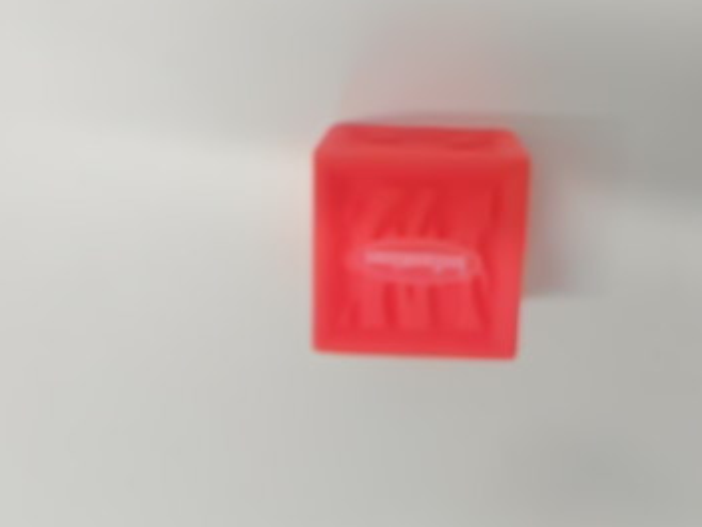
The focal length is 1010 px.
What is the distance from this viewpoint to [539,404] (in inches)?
12.56

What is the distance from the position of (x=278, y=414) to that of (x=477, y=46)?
13.0cm

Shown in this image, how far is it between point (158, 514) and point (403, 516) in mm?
81

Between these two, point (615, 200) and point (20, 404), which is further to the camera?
point (20, 404)

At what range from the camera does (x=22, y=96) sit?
1.005ft

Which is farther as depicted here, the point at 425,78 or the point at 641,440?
the point at 641,440

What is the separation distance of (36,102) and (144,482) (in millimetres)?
124

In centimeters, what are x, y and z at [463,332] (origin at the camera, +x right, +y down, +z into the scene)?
(2.9, 1.8, 25.8)

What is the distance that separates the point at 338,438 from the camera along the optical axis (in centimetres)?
32.7

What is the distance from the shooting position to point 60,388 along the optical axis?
32.9 cm

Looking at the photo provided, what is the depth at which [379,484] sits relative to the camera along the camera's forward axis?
0.33 meters

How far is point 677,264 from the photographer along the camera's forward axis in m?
0.30

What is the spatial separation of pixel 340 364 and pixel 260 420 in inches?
1.28

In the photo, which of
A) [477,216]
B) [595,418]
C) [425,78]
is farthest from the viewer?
[595,418]

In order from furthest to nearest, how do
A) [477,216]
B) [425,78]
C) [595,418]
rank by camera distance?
[595,418], [425,78], [477,216]

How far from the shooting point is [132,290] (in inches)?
12.56

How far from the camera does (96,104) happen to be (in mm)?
305

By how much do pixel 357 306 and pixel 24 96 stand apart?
123 mm

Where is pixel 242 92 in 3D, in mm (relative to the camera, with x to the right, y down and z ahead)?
(-32, -50, 301)

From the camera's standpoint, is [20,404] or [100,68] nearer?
[100,68]

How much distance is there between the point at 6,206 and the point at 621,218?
18.6cm

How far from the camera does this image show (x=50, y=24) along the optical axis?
30.1 cm

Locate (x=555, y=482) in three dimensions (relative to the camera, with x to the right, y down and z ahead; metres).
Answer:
(0.067, 0.072, 0.325)
